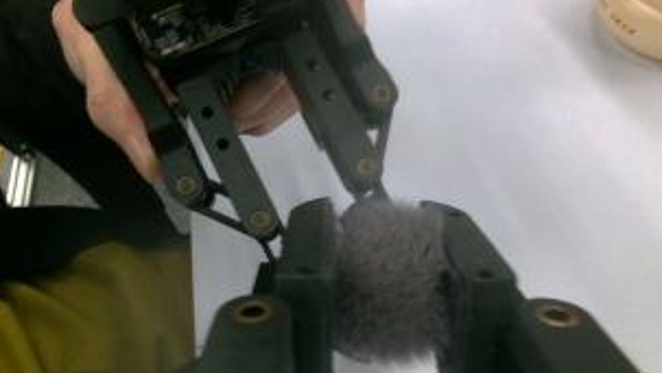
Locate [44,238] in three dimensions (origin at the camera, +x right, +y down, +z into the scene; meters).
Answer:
(-0.222, 0.041, 0.366)

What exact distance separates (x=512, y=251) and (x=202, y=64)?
0.174 meters

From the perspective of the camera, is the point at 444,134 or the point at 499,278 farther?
the point at 444,134

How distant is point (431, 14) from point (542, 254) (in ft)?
0.635

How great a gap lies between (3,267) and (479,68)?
359 mm

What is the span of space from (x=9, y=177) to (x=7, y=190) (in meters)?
0.052

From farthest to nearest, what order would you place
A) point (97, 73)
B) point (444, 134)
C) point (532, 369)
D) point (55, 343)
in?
point (55, 343), point (444, 134), point (97, 73), point (532, 369)

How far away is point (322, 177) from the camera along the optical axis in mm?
292

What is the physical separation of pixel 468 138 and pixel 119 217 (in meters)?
0.321

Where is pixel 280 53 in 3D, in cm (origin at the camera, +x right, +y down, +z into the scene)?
(-1.5, -4.1, 14.9)

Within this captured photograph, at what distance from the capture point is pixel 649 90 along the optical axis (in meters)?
0.264

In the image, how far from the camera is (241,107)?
176mm

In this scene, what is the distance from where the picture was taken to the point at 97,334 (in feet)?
1.090

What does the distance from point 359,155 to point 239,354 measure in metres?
0.087

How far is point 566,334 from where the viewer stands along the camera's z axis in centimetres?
6.3

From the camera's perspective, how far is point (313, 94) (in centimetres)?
14.1

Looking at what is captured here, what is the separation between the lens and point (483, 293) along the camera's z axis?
0.071 meters

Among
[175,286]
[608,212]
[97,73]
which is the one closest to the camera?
[97,73]

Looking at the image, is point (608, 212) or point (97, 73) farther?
point (608, 212)

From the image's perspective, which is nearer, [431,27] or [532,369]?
[532,369]

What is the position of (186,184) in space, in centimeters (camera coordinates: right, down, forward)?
(-4.0, -0.1, 13.3)

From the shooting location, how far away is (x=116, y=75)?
0.136 m

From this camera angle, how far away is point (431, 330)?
0.261 ft
